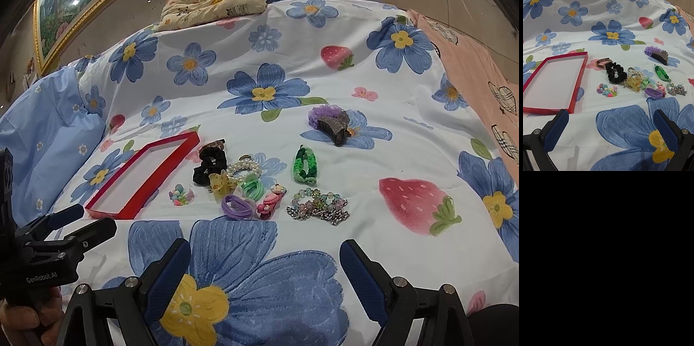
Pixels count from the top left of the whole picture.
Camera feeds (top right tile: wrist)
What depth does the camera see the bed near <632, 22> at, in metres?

~0.590 m

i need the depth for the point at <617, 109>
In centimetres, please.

~19.4 cm

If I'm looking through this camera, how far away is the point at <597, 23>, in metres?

~0.545 m

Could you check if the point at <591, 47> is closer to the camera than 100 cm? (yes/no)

yes

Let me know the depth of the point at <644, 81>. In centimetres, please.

~28.8 cm

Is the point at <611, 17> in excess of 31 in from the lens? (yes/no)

no

